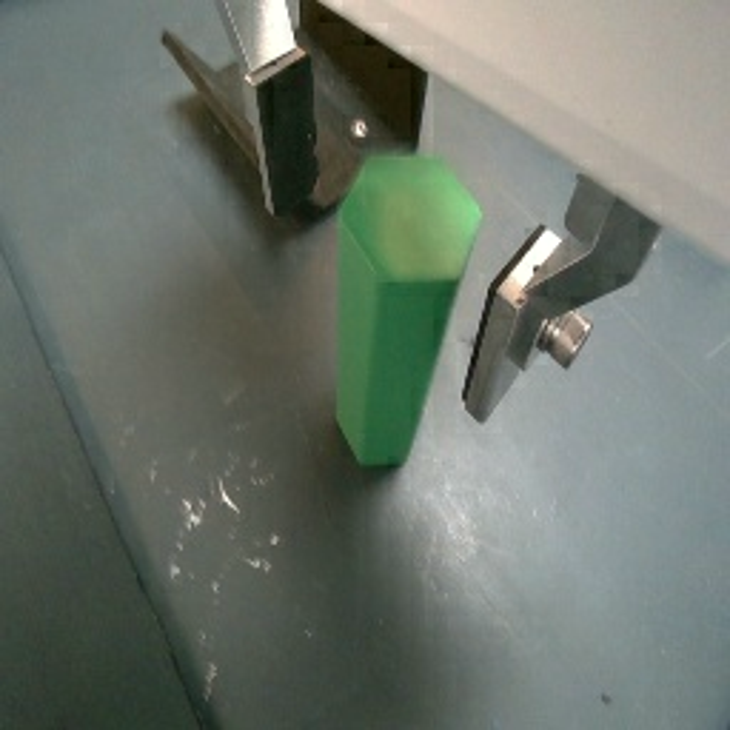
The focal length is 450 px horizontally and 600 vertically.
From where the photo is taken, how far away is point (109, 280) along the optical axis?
23.3cm

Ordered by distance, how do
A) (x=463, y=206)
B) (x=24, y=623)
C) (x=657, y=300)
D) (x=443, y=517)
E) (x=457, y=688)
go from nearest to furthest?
(x=463, y=206) → (x=24, y=623) → (x=457, y=688) → (x=443, y=517) → (x=657, y=300)

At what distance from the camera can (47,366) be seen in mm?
200

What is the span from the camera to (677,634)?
17.8 centimetres

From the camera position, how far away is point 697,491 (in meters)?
0.20

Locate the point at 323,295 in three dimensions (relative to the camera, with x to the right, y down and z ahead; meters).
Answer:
(-0.017, -0.028, 0.235)

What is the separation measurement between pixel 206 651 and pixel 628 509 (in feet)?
0.60

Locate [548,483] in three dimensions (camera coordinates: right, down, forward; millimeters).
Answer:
(87, 40, 200)

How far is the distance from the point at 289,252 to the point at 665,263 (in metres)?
0.22

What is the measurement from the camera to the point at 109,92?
0.29m

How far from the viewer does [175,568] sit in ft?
0.59

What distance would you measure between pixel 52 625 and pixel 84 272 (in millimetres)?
141

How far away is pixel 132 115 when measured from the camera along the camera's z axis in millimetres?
283

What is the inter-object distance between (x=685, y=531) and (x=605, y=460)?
0.125 feet

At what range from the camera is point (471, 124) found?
11.61 inches

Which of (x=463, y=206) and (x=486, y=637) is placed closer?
(x=463, y=206)

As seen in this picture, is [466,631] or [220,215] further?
[220,215]

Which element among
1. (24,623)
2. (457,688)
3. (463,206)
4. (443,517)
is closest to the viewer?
(463,206)

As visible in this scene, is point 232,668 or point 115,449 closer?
point 232,668

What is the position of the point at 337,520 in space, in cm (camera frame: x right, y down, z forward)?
(-0.8, 5.0, 19.0)

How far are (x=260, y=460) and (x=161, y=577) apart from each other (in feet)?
0.17

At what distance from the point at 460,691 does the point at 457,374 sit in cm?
10.4

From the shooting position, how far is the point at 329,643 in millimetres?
171
